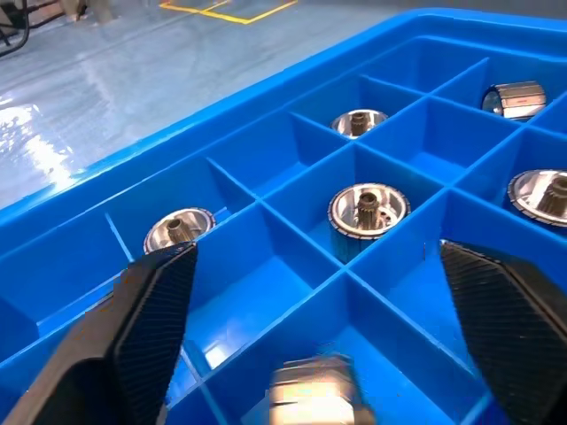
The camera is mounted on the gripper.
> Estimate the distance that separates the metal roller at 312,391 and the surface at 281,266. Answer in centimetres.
8 cm
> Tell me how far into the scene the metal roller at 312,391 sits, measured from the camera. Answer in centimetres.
10 cm
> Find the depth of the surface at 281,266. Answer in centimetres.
18 cm
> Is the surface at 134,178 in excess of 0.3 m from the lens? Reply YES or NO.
NO
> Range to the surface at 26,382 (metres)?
0.12 m
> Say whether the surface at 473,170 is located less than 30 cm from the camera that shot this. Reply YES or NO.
YES
